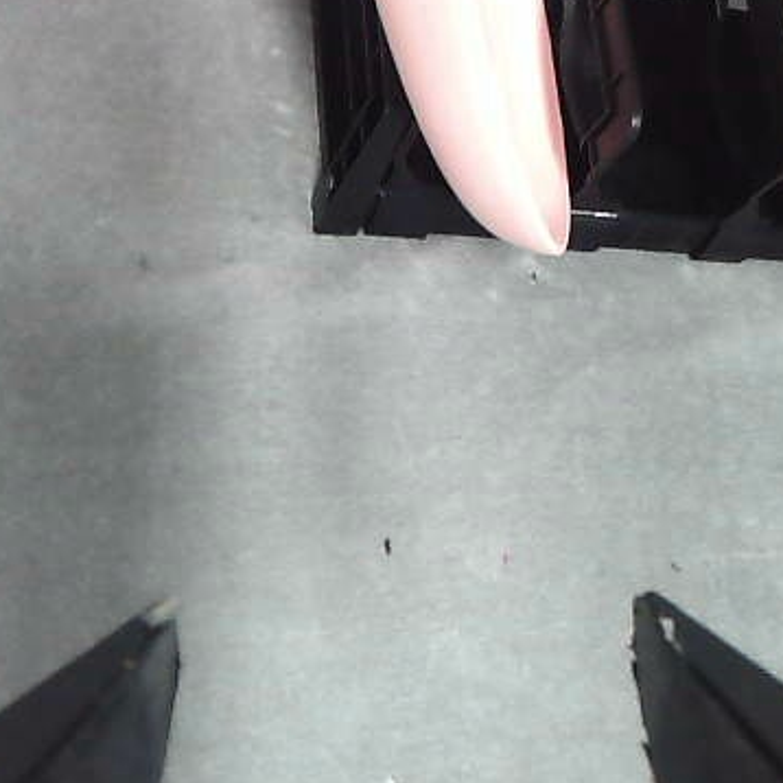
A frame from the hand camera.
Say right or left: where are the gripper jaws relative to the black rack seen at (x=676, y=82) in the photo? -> Left.
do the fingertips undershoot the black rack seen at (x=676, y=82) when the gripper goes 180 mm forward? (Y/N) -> Y.
